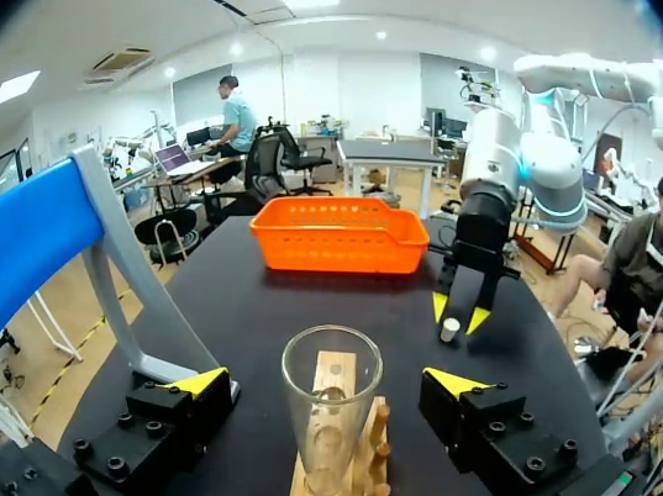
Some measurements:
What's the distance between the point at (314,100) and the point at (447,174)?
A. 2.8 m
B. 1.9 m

A

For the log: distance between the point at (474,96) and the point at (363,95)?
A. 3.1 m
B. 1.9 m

A

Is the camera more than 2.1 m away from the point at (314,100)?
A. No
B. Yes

B

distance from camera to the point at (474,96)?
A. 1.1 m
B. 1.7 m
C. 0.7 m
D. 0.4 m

B

